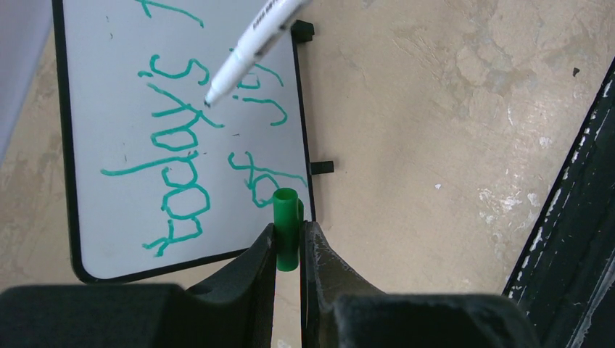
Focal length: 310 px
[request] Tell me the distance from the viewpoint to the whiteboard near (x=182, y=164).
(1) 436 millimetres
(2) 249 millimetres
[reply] 2
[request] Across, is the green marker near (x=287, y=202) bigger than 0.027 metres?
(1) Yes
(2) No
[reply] 2
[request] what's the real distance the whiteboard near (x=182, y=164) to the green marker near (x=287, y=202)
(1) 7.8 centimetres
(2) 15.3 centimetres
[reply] 2
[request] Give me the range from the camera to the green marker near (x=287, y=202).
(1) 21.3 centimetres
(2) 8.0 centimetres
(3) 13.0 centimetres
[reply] 3
